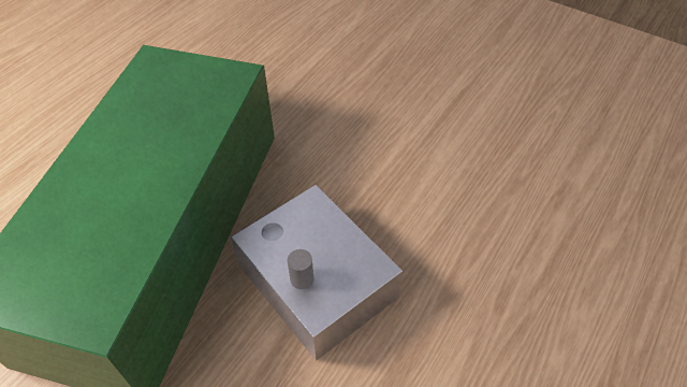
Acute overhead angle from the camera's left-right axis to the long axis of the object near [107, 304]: 75°
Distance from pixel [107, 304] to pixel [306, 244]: 12.9cm
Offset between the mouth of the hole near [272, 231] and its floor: 0.4cm
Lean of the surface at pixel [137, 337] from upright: 0°
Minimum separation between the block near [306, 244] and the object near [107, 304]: 1.6cm
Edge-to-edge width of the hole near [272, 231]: 1.5cm
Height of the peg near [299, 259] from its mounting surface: 2.3cm
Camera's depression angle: 52°
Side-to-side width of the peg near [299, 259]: 1.5cm
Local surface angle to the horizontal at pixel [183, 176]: 0°
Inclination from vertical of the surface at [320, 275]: 90°
